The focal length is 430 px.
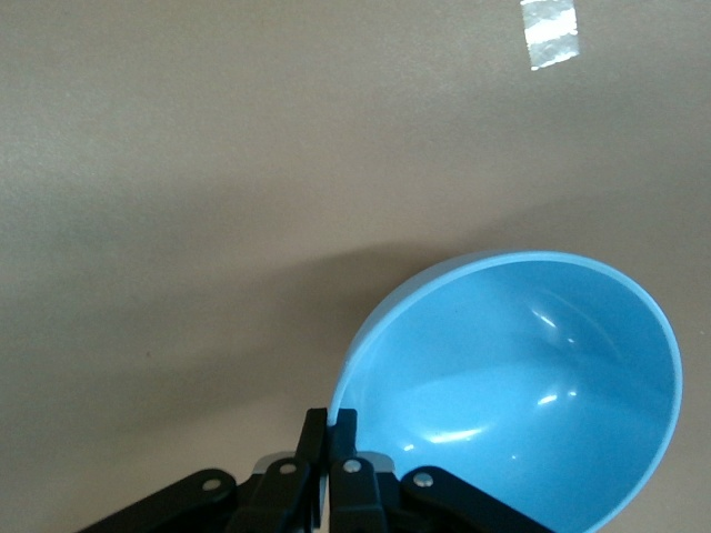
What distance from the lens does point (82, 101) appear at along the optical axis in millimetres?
184

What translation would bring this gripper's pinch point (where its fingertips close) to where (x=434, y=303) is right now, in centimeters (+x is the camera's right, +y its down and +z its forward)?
(4.1, -4.9, 1.2)

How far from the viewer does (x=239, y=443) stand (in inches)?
9.53

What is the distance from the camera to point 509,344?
0.182 metres

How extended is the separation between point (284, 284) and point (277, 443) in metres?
0.096

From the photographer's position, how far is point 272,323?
22.2 cm

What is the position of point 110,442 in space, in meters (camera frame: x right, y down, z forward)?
(-0.136, 0.094, 0.234)

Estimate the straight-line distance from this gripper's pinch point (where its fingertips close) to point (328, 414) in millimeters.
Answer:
21

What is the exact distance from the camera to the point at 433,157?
0.208 m

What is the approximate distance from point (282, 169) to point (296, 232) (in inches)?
1.21

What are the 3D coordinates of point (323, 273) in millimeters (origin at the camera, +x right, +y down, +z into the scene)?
(-18, 1, 217)

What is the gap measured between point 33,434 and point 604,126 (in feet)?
1.105

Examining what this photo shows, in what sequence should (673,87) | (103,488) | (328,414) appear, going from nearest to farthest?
(328,414)
(673,87)
(103,488)

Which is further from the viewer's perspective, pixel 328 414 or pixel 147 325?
pixel 147 325

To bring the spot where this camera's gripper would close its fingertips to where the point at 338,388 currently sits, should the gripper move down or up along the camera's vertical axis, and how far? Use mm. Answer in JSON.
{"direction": "up", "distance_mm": 23}

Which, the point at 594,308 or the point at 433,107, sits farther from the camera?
the point at 433,107

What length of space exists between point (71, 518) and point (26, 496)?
0.027 meters

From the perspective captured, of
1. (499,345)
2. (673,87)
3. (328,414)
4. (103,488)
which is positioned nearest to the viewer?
(328,414)

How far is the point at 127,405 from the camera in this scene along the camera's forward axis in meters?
0.228

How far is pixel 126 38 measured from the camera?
178 mm

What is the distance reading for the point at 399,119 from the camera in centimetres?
20.1

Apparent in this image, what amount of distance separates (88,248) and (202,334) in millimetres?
67

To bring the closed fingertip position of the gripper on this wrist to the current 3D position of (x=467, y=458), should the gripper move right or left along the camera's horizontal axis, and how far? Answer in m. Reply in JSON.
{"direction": "right", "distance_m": 0.058}

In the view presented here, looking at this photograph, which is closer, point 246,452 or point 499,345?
point 499,345

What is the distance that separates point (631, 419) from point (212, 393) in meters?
0.194

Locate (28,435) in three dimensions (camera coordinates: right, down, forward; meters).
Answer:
(-0.176, 0.088, 0.227)

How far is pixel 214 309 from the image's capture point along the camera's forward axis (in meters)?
0.217
